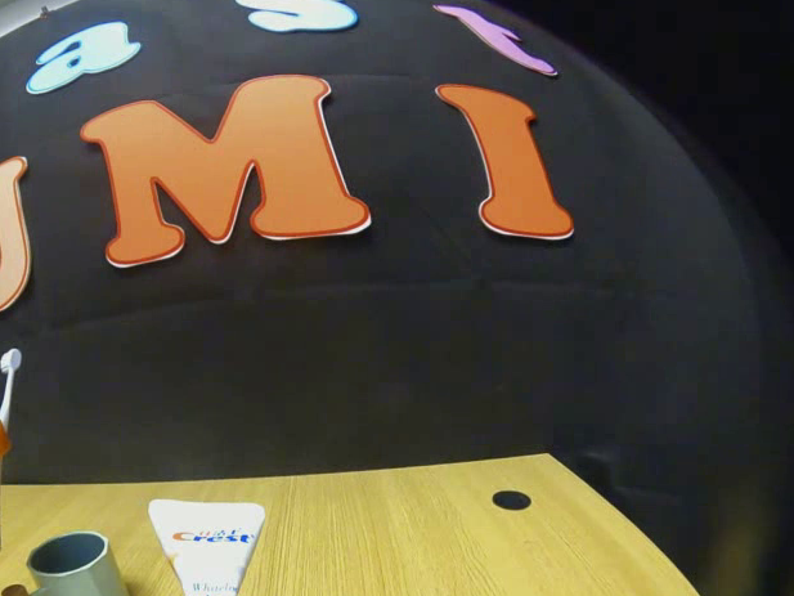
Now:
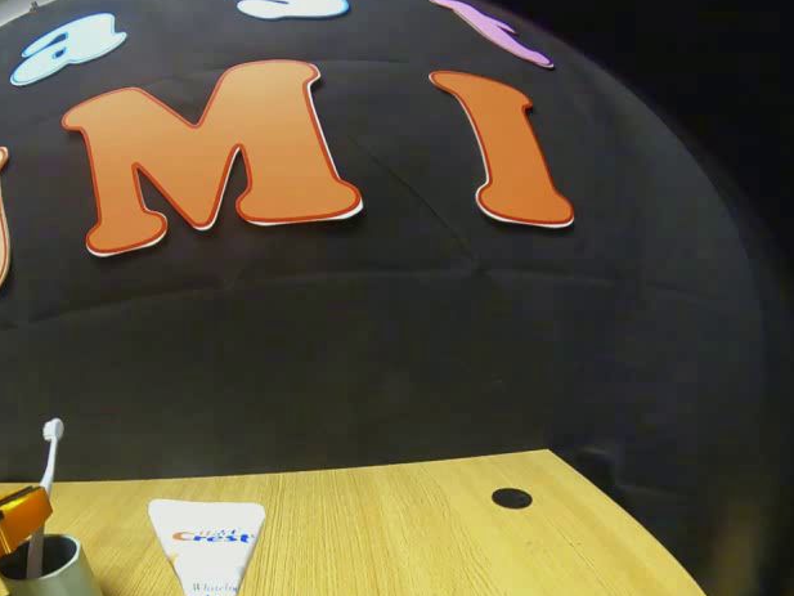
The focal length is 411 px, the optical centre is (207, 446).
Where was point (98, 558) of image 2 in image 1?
[122, 554]
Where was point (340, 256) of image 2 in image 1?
[349, 269]
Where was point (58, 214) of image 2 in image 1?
[76, 222]
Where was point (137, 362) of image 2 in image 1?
[154, 369]
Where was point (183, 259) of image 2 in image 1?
[199, 270]
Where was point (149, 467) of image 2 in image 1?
[166, 470]
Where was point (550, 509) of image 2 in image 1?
[548, 510]
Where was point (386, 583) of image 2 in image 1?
[391, 579]
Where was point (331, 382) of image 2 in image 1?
[340, 390]
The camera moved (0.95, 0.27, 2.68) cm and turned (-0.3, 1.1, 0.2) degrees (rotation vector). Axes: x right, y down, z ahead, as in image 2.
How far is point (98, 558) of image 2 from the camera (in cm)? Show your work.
Match in image 1: (122, 554)
Lens distortion: too large to triangulate
Depth by eye ≈ 45.4 cm
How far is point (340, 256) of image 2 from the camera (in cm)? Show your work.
Match in image 1: (349, 269)
Lens distortion: too large to triangulate
Depth by eye ≈ 41.0 cm
